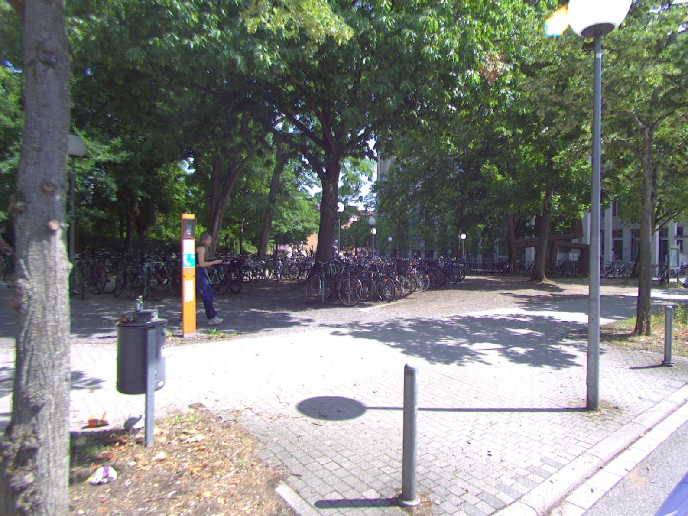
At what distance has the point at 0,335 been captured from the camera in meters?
6.39

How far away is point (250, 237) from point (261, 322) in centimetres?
3167

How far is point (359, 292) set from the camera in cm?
1214

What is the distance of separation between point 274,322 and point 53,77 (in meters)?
6.34

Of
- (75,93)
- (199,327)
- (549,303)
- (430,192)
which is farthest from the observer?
(430,192)

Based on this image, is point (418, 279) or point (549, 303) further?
point (418, 279)

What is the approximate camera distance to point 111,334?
657 cm

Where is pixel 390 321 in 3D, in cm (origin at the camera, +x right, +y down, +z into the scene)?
(91, 118, 828)

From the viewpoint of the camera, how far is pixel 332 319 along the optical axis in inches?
332

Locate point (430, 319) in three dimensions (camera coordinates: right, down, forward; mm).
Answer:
(1778, 1207, 8694)

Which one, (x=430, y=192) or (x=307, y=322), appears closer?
(x=307, y=322)

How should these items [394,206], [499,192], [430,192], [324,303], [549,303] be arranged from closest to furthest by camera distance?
[324,303] < [549,303] < [499,192] < [430,192] < [394,206]

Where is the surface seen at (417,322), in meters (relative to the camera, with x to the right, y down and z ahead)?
(1.44, 1.20, 8.32)

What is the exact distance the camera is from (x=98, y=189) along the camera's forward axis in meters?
18.7

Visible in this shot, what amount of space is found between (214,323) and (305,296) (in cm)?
461

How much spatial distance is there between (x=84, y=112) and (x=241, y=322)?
613 centimetres

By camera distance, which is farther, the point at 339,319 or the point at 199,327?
the point at 339,319

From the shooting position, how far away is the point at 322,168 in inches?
583

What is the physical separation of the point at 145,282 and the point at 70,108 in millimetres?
9714

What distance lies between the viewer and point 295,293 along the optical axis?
43.3ft

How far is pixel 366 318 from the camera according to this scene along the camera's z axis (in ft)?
28.4

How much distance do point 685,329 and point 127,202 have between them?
26890 mm

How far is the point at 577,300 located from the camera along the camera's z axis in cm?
1290
